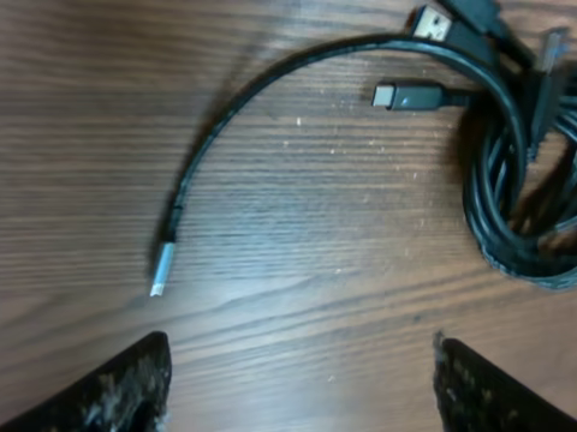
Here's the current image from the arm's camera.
Q: What depth would a depth sensor at the camera report for pixel <93, 18>? In inches, please. Digits only.
A: 5
Q: Pixel <537, 249>: less than 4 inches from camera?
A: nope
Q: Estimate depth: the coil located at <566, 180>. In inches, please. Digits only.
A: 7
Q: For the log: distance between pixel <93, 18> and the coil located at <566, 180>? In inches, please. Digits only.
A: 8
Q: The silvery plug located at <165, 269> — depth? In inches, please. Digits only.
A: 7
